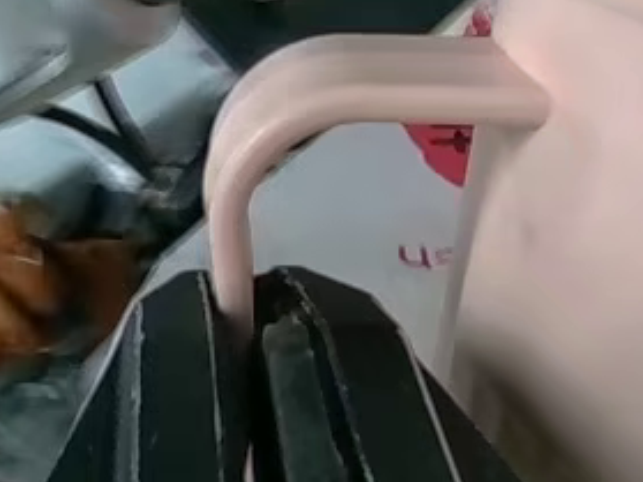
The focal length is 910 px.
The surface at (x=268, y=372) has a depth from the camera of 8 centimeters.
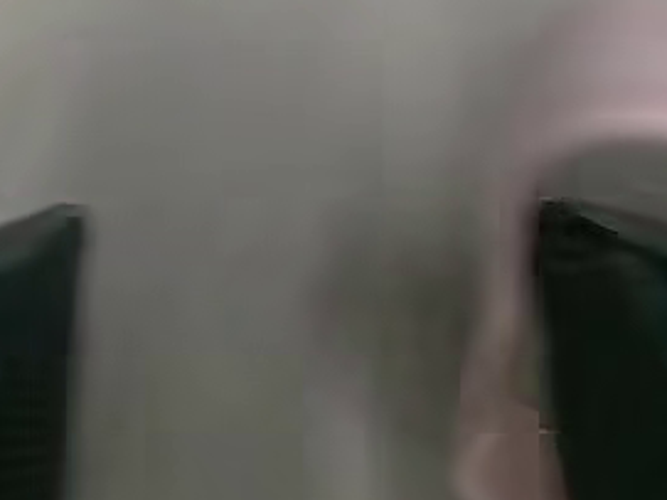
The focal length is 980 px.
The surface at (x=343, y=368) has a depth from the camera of 13 centimeters.
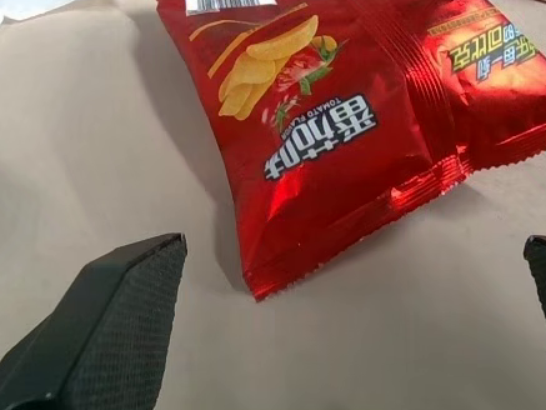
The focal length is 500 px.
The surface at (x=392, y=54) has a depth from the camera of 16 centimeters.
